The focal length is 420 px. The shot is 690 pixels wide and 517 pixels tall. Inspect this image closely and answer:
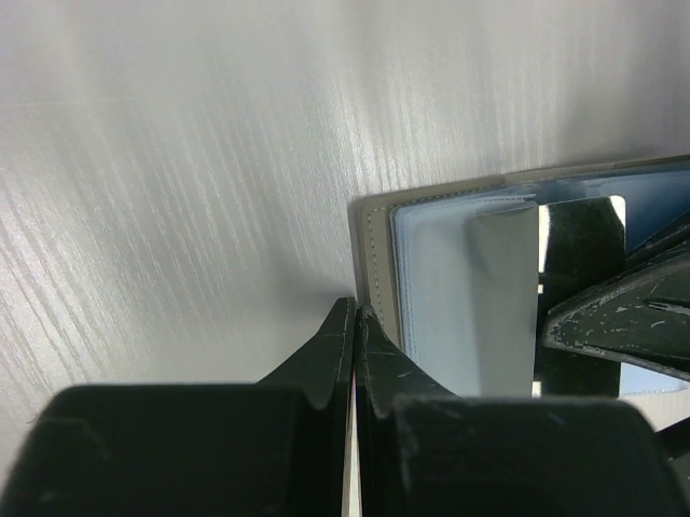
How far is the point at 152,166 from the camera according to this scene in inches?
4.77

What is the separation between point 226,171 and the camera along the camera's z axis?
12.7 cm

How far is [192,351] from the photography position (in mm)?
139

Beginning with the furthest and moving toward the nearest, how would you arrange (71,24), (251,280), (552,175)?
(552,175) → (251,280) → (71,24)

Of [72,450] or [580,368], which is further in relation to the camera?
[580,368]

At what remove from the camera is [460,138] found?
147 mm

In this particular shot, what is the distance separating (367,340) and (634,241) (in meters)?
0.12

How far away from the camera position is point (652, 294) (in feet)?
0.46

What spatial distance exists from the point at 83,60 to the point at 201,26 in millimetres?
32

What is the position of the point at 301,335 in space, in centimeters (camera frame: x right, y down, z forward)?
(-1.7, 2.7, 14.9)

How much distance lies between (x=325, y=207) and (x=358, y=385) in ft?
0.24

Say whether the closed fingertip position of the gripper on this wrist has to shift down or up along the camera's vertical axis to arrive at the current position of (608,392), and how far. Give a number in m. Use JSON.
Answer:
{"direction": "down", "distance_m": 0.039}

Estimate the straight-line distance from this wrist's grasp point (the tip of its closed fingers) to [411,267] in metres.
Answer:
0.03

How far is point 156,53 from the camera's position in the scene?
4.49 inches

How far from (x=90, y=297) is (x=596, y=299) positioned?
16.6 centimetres

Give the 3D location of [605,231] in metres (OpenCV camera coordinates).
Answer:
(0.093, -0.010, 0.152)

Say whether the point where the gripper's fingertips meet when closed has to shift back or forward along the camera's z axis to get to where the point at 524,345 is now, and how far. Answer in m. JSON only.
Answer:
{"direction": "forward", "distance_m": 0.019}

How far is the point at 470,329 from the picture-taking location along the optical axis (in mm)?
166

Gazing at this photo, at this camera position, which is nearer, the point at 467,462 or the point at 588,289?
the point at 467,462

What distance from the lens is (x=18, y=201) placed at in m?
0.11

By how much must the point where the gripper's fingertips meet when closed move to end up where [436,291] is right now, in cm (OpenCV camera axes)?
(3.1, -0.7, 0.8)

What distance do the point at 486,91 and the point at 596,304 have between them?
0.08 meters

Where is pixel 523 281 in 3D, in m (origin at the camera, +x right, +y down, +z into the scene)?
(0.066, 0.009, 0.160)

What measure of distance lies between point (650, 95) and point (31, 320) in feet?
0.76

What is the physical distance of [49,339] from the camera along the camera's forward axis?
0.12 meters

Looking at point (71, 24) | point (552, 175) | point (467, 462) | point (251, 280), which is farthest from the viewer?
point (552, 175)
